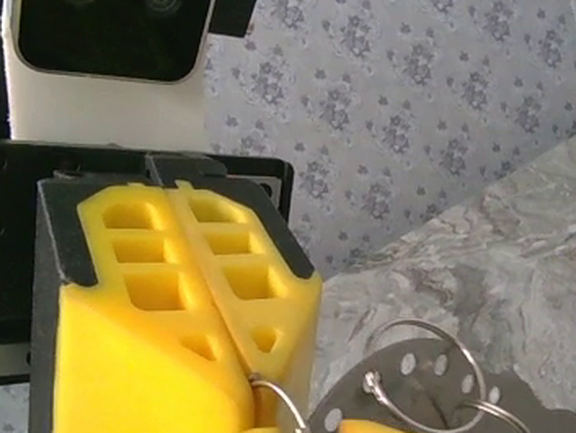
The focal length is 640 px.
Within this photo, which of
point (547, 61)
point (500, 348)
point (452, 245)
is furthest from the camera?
point (547, 61)

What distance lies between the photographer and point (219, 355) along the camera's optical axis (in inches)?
4.03

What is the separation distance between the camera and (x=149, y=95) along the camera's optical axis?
163mm

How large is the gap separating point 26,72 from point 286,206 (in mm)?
79

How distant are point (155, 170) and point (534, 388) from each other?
41.4 centimetres

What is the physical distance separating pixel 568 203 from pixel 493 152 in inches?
7.04

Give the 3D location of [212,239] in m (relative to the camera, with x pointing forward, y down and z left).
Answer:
(0.132, 0.005, 0.015)

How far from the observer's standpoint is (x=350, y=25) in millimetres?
728

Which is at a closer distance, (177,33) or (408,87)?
(177,33)

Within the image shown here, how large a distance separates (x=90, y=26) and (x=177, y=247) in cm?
6.0

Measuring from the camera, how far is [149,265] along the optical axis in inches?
4.63

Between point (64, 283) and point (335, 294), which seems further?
point (335, 294)

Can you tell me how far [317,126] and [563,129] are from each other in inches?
13.60

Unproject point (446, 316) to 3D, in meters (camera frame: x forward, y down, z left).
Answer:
(0.595, 0.093, -0.149)

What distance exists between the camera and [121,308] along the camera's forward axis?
10.4cm

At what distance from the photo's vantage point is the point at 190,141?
17.4cm

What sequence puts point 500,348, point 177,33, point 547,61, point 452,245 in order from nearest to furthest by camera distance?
point 177,33
point 500,348
point 452,245
point 547,61

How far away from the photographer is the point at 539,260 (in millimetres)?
601

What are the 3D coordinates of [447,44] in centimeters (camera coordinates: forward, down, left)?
(76.5, -20.8, -19.4)

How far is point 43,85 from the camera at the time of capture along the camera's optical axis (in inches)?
6.05

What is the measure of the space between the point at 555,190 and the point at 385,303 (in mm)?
231

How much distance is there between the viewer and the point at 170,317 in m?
0.11

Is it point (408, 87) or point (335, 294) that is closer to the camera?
point (335, 294)
